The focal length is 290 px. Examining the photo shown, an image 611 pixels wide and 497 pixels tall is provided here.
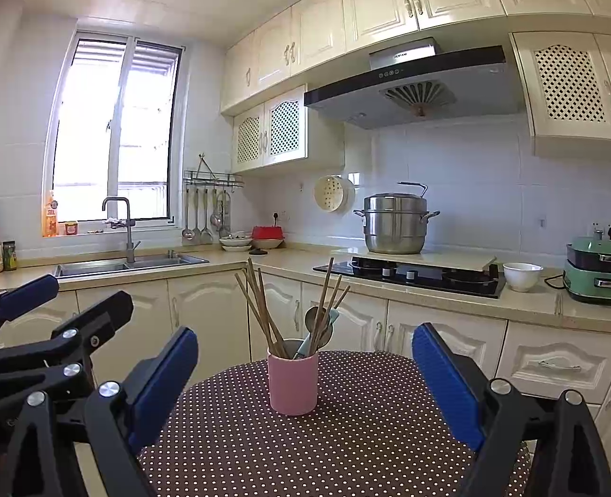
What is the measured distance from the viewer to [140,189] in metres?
1.653

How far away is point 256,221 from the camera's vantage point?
7.142 feet

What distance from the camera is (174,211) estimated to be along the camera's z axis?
1782mm

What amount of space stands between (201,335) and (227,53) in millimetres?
1961

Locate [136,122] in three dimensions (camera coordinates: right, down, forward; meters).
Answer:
(-1.105, -0.824, 1.554)

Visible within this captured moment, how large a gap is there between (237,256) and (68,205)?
3.656 ft

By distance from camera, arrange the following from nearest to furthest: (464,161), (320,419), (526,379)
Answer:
(320,419) → (526,379) → (464,161)

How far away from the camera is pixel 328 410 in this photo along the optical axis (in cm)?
43.0

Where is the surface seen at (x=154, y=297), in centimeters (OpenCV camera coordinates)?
(-65.3, 21.4, 113.4)

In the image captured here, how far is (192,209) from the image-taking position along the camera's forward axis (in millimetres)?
1814

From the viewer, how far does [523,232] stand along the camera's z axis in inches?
39.95

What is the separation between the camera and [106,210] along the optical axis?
4.731ft

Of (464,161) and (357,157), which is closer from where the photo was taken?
(464,161)

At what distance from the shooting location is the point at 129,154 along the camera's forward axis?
5.105 ft

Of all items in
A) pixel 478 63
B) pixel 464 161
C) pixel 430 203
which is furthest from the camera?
pixel 430 203

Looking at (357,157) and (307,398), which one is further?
(357,157)

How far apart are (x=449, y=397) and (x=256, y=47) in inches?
79.68

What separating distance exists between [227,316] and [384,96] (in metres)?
1.275

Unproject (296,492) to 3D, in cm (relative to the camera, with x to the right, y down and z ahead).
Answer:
(-1.0, 29.0, 25.8)

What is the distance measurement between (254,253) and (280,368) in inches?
53.33

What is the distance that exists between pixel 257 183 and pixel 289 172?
32.5 cm

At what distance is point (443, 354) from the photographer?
89 millimetres

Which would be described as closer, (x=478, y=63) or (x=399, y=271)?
(x=478, y=63)
